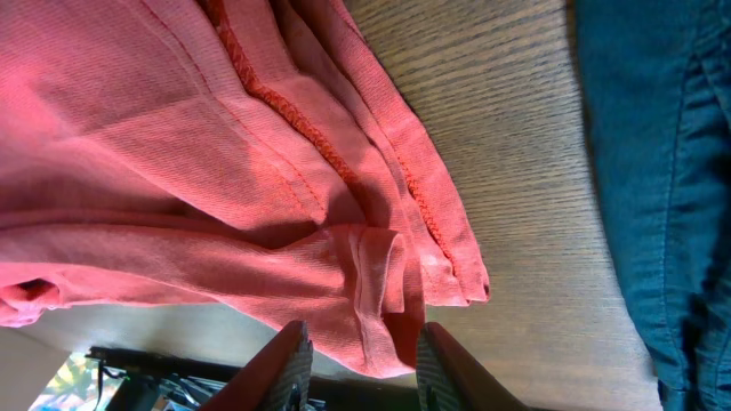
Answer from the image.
vertical error from the tool axis to the navy garment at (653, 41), wrist view (metres; positive means up) ... 0.070
the navy garment depth along approach from the gripper tips (metres) ... 0.010
sideways move to the navy garment (metres; count right as positive) ... 0.059
